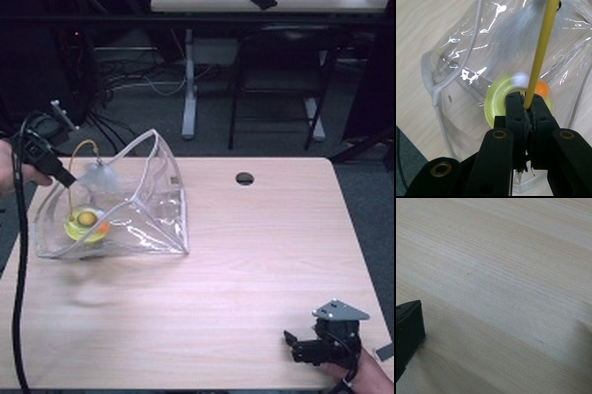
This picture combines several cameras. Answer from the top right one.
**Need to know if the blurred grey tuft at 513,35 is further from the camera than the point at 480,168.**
yes

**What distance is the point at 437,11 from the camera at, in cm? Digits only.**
34.2

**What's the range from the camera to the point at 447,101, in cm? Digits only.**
33.9

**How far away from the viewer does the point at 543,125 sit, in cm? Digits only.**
8.3

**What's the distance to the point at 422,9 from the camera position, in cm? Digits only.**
34.5

